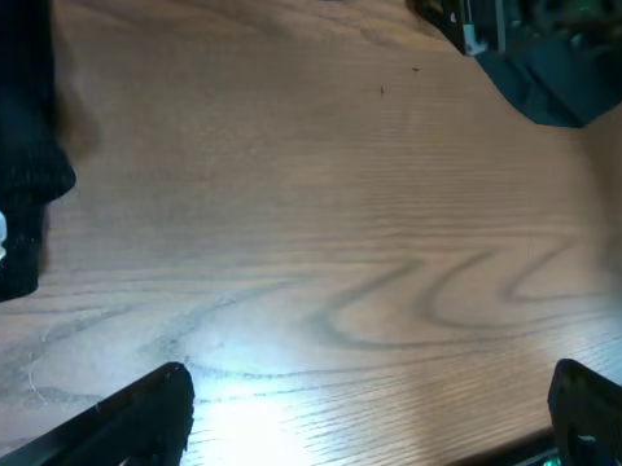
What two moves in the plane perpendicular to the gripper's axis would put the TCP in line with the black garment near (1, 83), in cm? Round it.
Go 17cm left and 5cm up.

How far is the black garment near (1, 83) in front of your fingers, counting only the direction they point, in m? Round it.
0.13m in the pointing direction.

